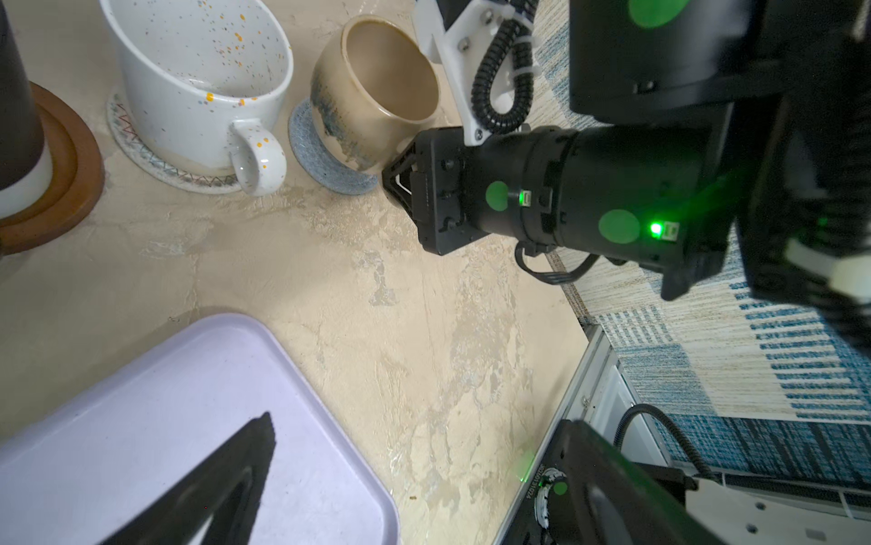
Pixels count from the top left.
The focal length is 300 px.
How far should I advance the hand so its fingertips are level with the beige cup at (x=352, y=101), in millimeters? Something like 177 mm.
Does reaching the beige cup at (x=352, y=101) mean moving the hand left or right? Should be left.
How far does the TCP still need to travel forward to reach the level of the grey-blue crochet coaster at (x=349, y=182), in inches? Approximately 10.0 in.
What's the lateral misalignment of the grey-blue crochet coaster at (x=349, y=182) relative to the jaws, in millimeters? About 67 mm left, I think.
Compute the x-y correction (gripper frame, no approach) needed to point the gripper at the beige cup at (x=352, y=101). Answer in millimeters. The gripper should go 43 mm left and 87 mm up.
